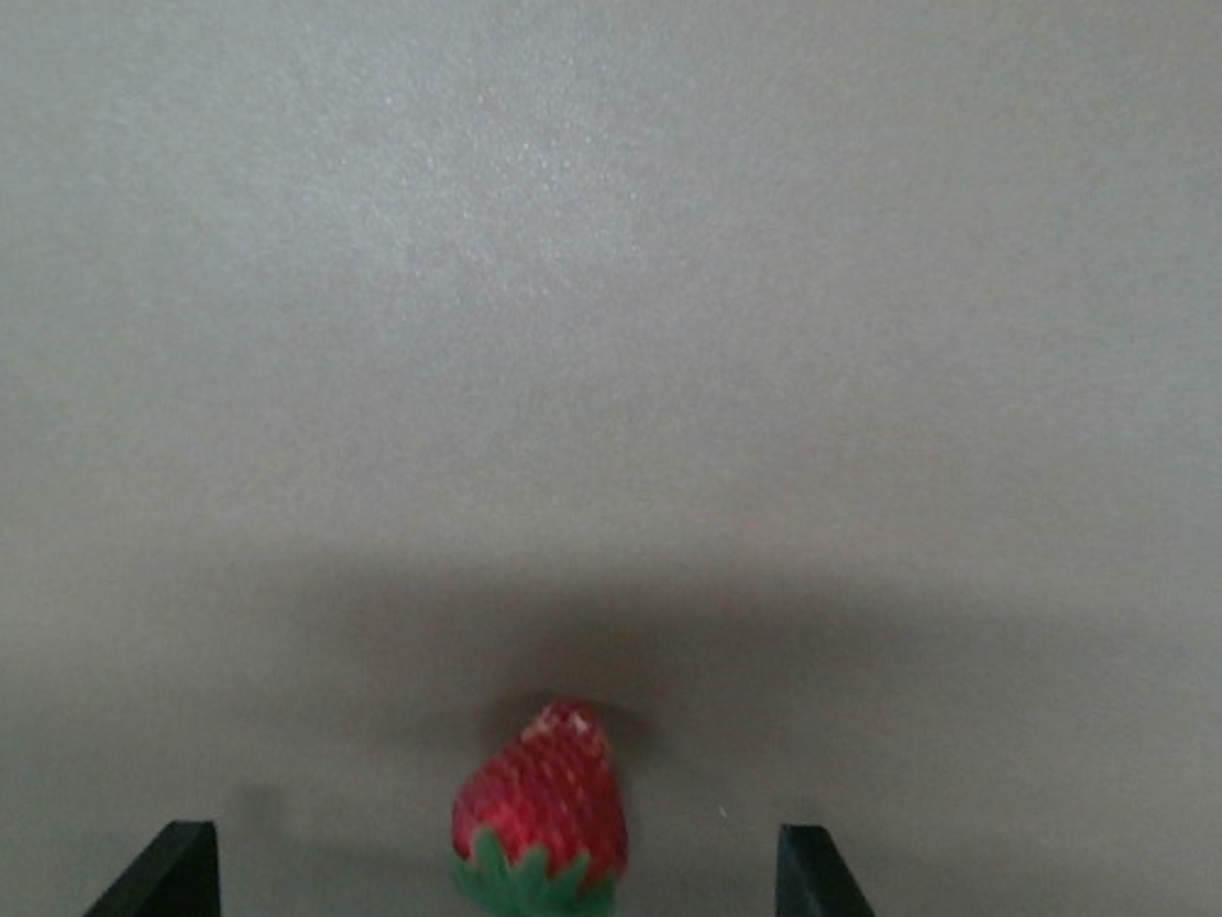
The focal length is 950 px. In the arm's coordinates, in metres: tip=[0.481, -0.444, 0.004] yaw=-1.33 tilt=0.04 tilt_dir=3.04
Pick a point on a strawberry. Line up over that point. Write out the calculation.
Strawberry: pixel (538, 817)
Where the gripper would land: (500, 845)
Gap right in the picture ~ 0.008 m
Gap up in the picture ~ 0.010 m
Picture right, in the arm's axes = (cos(yaw), sin(yaw)) = (cos(-1.33), sin(-1.33)) = (0.238, -0.971)
Picture up, in the arm's axes = (-sin(yaw), cos(yaw)) = (0.971, 0.238)
Move = gap right * picture right + gap up * picture up = 0.008 * (0.238, -0.971) + 0.010 * (0.971, 0.238) = (0.012, -0.005) m
New position = tip + move = (0.481, -0.444) + (0.012, -0.005) = (0.493, -0.449) m
Distance to move = sqrt(0.012**2 + (-0.005)**2) = 0.013 m
Already lined up (within 0.02 m)? 0.013 < 0.02, so yes
